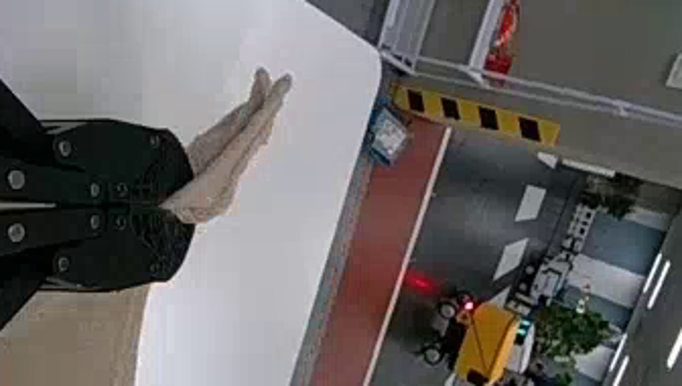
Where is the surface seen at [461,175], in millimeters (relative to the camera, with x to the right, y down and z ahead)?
(1037, -147, 3766)

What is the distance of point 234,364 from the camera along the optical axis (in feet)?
1.627

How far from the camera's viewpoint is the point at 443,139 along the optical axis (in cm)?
310.7

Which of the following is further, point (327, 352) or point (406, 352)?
point (406, 352)

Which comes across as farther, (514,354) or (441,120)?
(514,354)

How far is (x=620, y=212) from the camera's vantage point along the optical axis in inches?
473.38

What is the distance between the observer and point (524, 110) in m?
1.901

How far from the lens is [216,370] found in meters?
0.472

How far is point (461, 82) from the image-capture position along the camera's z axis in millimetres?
2014

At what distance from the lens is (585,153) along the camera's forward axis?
190.2 centimetres

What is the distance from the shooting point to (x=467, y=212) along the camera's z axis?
4.261m

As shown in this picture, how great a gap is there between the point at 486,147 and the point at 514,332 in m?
1.770

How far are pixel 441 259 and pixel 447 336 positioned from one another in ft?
3.094

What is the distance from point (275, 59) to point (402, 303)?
342.3 centimetres

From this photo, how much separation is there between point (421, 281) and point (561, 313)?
237.46 inches

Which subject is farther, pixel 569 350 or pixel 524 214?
pixel 569 350

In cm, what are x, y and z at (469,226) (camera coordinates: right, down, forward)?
(131.5, 34.3, 445.9)

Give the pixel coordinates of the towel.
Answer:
[230, 157]
